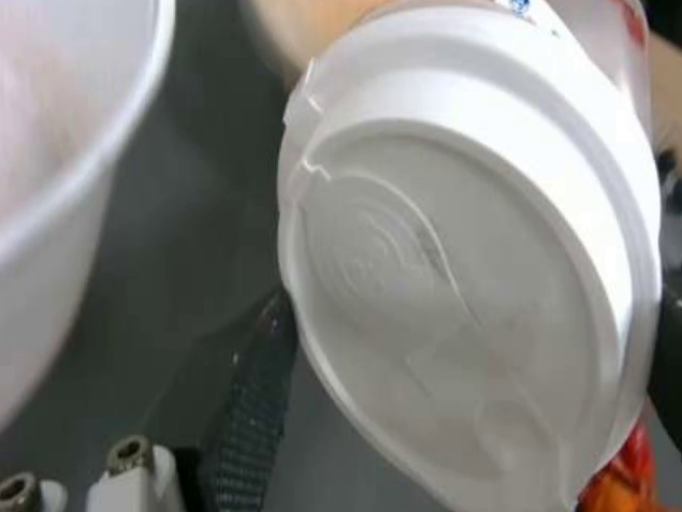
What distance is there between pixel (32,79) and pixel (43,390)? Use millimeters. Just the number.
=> 105
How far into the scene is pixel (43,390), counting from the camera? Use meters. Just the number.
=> 0.196
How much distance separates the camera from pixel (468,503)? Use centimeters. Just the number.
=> 13.2
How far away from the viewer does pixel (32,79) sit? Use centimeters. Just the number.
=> 23.9
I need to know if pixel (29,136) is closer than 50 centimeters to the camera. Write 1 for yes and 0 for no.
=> 1
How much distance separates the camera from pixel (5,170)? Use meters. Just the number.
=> 0.232
